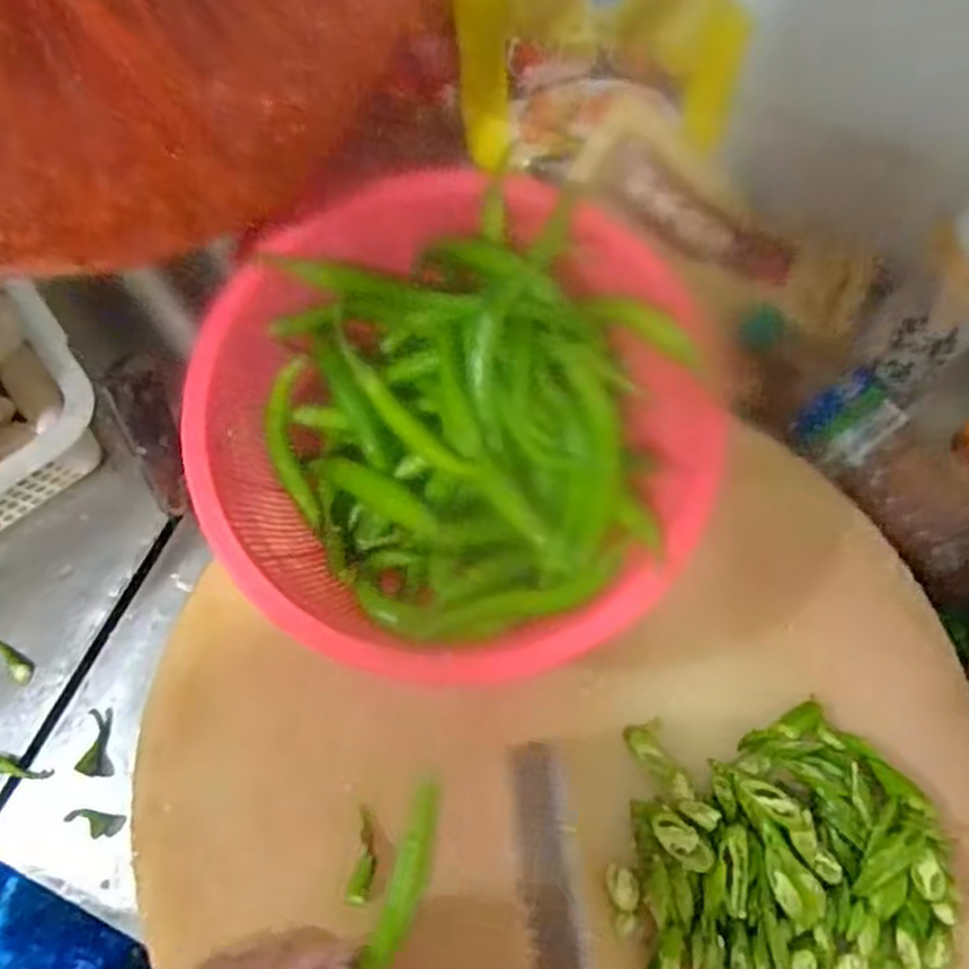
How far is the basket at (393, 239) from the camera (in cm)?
46.7
